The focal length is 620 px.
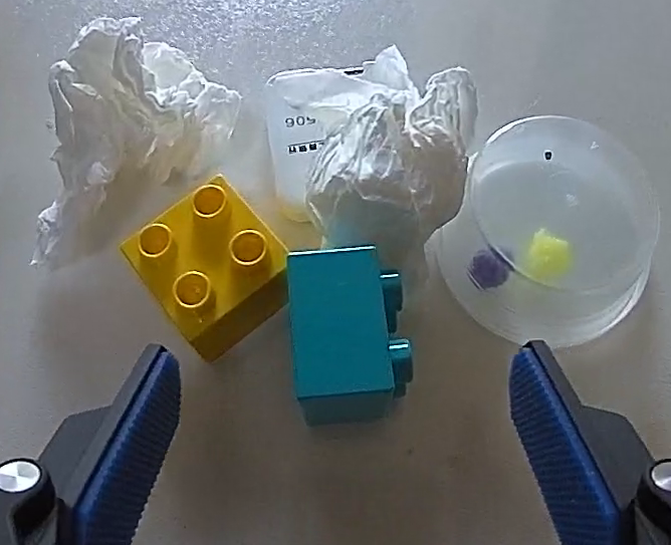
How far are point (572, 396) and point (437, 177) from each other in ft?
0.19

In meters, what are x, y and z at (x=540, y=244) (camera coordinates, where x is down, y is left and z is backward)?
(-0.006, -0.050, -0.144)

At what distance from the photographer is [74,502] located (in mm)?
75

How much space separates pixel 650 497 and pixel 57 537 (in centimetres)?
7.9

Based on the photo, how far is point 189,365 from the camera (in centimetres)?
15.1

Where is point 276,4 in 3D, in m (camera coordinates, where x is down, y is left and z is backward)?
(-0.092, 0.021, -0.199)

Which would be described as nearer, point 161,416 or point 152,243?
point 161,416

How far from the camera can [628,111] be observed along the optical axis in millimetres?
178

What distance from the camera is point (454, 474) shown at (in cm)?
13.9

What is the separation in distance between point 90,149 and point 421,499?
0.390 feet

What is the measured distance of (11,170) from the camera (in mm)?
175

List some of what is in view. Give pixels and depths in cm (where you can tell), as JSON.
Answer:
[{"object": "teal brick", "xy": [343, 340], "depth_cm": 12.0}, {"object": "white packet", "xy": [297, 129], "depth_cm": 16.7}, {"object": "clear dish", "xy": [558, 240]}, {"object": "yellow brick", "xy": [207, 270], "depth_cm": 14.0}]

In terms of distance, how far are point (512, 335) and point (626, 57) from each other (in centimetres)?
11.1

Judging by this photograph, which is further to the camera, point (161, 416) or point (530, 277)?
point (530, 277)

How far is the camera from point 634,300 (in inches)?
5.99

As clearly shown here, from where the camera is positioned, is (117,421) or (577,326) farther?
(577,326)

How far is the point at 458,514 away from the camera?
135mm

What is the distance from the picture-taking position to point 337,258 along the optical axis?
127 mm
